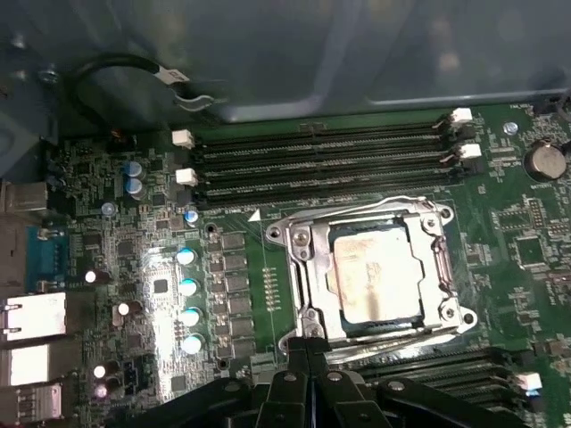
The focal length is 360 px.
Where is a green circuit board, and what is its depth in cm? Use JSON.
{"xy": [508, 235], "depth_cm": 19.4}
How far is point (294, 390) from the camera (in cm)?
10.4
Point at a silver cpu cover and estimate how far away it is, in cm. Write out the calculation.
Position in the image: (369, 265)
Edge pixels: (293, 292), (449, 260)
Size in pixels = √((449 - 293)² + (292 - 260)²) = 159 px
True size ≈ 8.2 cm
Distance from the camera = focal length × true size / size in pixels = 360 × 8.2 / 159 = 18.6 cm
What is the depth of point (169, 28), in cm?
12.8
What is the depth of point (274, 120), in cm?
19.6
